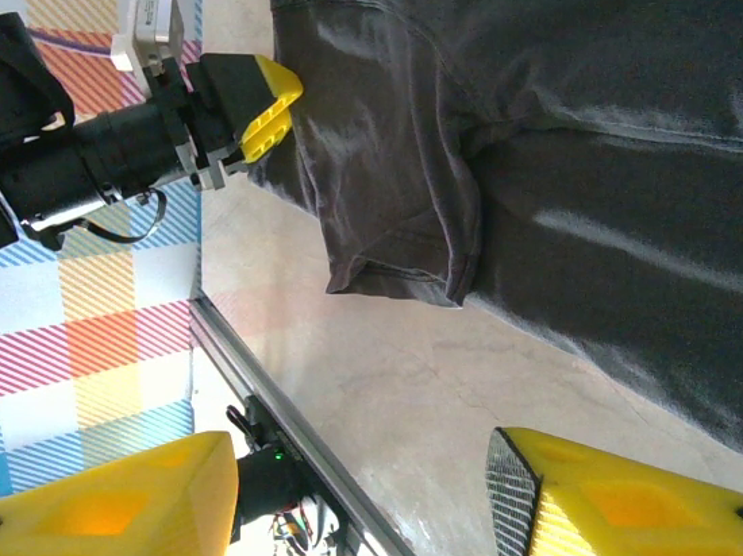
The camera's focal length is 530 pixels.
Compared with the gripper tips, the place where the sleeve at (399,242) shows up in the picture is higher.
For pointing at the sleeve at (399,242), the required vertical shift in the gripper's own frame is down.
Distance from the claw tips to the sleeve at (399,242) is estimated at 22.7 centimeters.
